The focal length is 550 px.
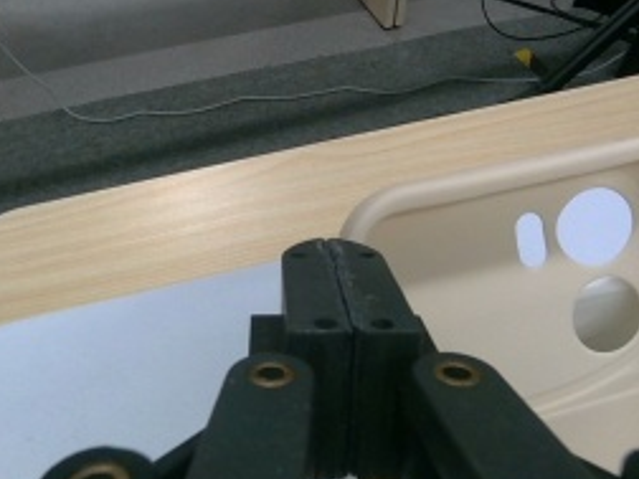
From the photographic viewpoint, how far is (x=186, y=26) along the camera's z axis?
55.42 inches

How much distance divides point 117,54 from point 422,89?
0.75 m

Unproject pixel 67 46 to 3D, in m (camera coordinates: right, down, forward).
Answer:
(-0.622, -0.475, 1.320)

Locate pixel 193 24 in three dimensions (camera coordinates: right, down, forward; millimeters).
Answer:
(-327, -558, 1412)

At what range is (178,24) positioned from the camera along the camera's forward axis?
140.6cm

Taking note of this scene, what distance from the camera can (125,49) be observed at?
4.436 feet

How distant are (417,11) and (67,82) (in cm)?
86.8

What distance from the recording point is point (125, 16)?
136.6cm

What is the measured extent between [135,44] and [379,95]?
0.64 m

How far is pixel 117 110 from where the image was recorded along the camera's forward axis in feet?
4.07

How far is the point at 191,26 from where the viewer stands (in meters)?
1.41

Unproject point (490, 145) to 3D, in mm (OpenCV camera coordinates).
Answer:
(88, -49, 293)

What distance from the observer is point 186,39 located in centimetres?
137.5

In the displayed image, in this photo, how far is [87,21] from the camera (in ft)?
4.42

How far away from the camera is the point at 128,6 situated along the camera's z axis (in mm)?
1383
